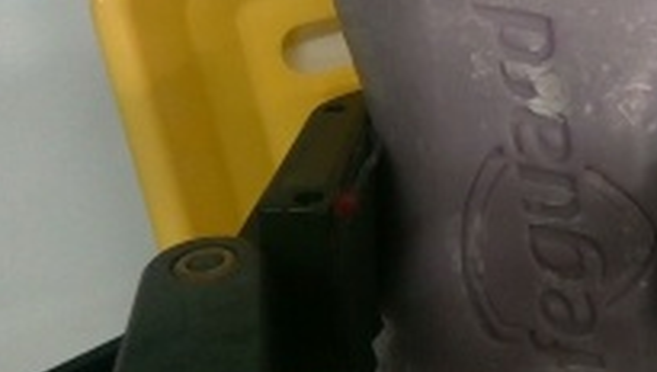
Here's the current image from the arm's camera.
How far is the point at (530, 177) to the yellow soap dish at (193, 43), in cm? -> 8.2 centimetres
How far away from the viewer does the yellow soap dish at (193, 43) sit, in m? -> 0.134 metres
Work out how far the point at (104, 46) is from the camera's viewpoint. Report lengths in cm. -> 11.7 centimetres
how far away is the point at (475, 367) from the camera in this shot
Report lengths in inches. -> 3.0 inches
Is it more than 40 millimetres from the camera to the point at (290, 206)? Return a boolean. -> True
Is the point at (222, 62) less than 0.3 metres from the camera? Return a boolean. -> True
